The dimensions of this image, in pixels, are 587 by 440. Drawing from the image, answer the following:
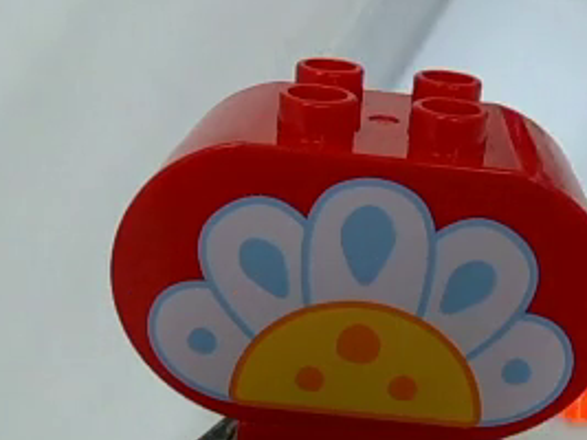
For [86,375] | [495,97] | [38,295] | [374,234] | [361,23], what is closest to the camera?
[374,234]

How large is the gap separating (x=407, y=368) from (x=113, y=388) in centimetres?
31.4

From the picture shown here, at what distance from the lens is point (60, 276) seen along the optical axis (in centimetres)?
43.5

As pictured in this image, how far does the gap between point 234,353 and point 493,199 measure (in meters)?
0.04

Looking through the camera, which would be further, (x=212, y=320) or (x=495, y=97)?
(x=495, y=97)

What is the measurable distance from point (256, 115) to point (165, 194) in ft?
0.05

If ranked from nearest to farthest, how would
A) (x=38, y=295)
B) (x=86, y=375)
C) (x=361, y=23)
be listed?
1. (x=361, y=23)
2. (x=86, y=375)
3. (x=38, y=295)

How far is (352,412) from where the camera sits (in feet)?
0.36

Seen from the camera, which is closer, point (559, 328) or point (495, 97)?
point (559, 328)

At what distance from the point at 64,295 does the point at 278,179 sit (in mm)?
350

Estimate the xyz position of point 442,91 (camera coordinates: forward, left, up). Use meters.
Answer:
(0.116, -0.020, 0.017)

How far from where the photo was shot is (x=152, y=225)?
0.344 ft

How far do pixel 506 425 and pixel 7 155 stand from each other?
1.357 ft

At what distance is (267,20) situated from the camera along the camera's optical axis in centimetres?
41.5

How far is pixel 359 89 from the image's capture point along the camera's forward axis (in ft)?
0.39

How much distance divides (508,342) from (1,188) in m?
0.41

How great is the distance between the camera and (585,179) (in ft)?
1.02

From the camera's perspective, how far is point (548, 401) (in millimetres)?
107

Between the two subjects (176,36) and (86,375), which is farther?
(176,36)

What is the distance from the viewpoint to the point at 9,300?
0.45 meters

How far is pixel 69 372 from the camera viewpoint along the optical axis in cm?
41.5

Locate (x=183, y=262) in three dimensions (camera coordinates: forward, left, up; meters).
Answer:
(0.106, 0.013, -0.005)

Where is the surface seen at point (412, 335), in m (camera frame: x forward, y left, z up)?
(0.105, -0.015, -0.014)
